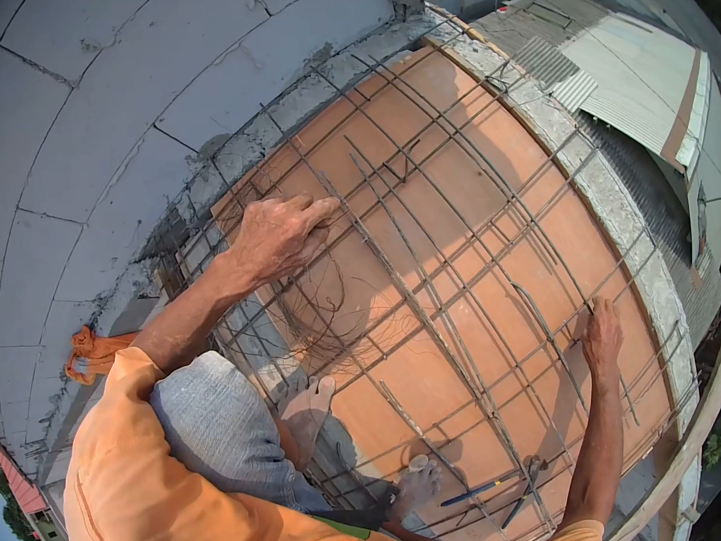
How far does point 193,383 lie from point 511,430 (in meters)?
0.534

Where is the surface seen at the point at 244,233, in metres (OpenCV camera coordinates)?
(-0.123, -0.039, 0.296)

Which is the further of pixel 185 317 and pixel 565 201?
pixel 565 201

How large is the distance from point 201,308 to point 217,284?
1.25 inches

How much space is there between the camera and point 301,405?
50.9cm

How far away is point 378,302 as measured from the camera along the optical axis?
52.5cm

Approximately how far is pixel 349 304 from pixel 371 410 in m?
0.207

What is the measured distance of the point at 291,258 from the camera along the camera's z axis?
29.9cm

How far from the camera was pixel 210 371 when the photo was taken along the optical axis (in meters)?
0.215

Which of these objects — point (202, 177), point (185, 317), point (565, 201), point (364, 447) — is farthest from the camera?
point (202, 177)

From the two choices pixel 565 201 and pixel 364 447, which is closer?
pixel 565 201

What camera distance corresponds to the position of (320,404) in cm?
51.2

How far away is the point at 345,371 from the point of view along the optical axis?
0.528 metres

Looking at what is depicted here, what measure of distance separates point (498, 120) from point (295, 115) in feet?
1.445

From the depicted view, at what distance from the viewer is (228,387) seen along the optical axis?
0.689ft

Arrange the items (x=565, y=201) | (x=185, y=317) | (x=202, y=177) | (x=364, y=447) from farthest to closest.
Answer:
1. (x=202, y=177)
2. (x=364, y=447)
3. (x=565, y=201)
4. (x=185, y=317)

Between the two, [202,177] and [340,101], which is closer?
[340,101]

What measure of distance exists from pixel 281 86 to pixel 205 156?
24.6 cm

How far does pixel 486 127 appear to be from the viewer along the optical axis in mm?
505

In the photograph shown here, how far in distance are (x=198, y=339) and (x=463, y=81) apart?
2.171 ft

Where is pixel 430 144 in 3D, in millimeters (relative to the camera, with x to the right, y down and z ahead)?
(130, -230, 498)

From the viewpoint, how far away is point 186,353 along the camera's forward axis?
0.278 meters

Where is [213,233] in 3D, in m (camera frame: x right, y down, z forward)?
(-0.325, -0.081, 0.595)
